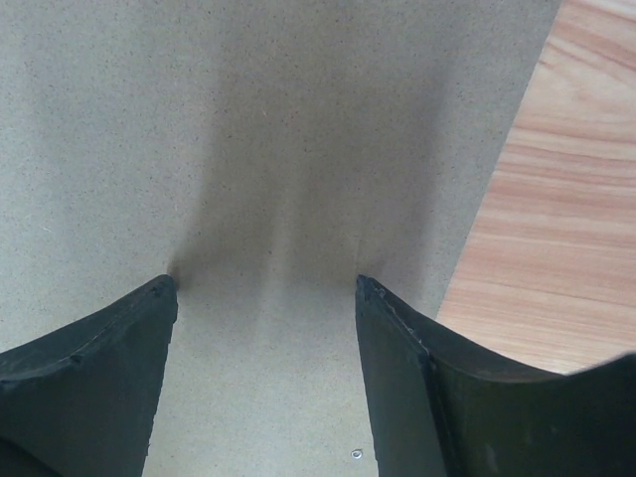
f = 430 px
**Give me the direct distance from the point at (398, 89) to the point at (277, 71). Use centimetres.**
~3.7 cm

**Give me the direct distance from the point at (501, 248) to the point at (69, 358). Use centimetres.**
~13.9 cm

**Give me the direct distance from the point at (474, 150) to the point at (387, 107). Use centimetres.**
~3.2 cm

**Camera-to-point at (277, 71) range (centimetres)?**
~12.5 cm

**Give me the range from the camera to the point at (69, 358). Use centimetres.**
~7.4 cm

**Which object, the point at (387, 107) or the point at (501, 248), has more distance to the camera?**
The point at (501, 248)

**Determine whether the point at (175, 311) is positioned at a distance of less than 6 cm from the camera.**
No

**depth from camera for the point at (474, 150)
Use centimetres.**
~14.1 cm

